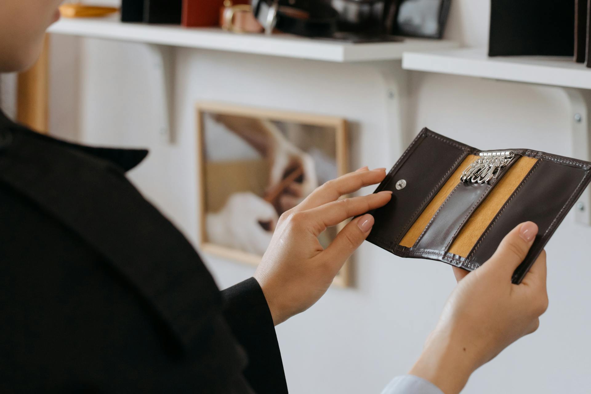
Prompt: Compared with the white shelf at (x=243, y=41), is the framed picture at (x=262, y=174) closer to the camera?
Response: Nope.

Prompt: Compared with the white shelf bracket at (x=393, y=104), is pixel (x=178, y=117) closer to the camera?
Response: Nope.

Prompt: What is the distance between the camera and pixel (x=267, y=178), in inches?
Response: I'd estimate 78.5 inches.

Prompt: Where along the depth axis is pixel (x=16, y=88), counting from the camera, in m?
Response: That's 2.359 metres.

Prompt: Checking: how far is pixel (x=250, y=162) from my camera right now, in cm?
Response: About 202.9 centimetres from the camera.

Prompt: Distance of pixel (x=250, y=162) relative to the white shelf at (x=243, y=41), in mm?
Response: About 410 millimetres apart.

